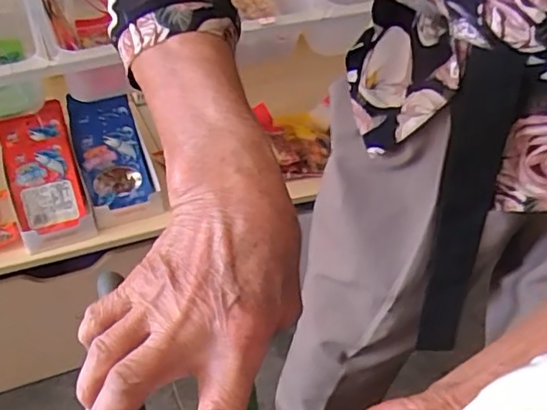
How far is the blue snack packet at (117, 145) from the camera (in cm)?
104.4
